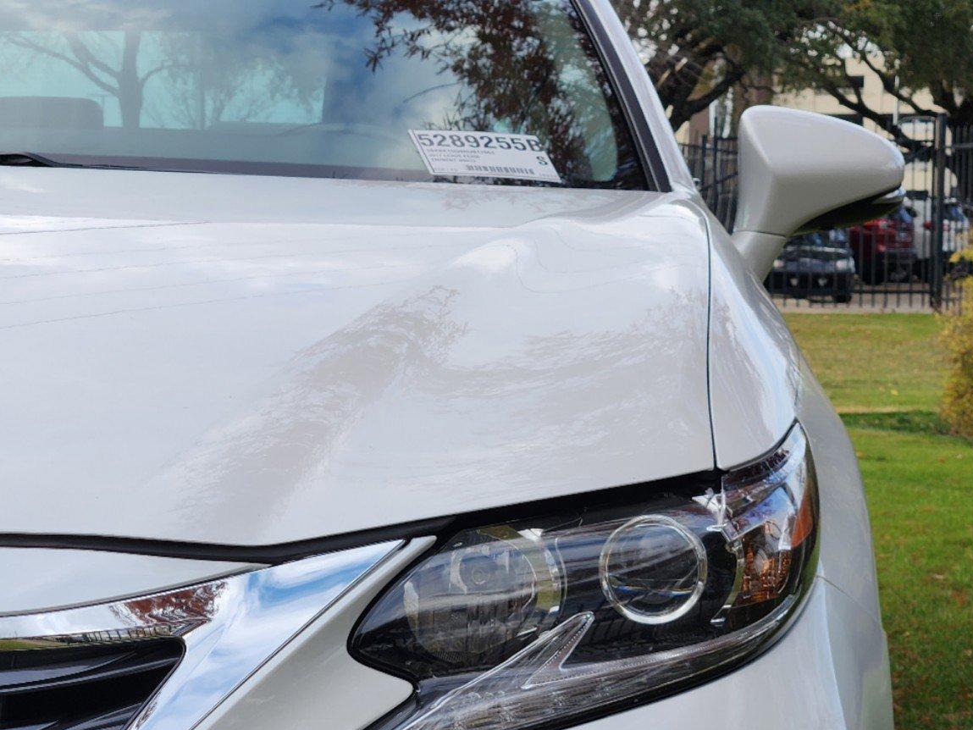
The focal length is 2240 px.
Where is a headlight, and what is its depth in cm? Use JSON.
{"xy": [583, 614], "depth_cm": 177.7}
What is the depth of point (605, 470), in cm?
178.8
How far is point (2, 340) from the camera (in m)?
1.87
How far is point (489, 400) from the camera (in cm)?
183.3
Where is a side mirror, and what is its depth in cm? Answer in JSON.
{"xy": [807, 179], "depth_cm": 261.1}
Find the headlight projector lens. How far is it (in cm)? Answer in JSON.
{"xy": [653, 569], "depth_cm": 178.6}
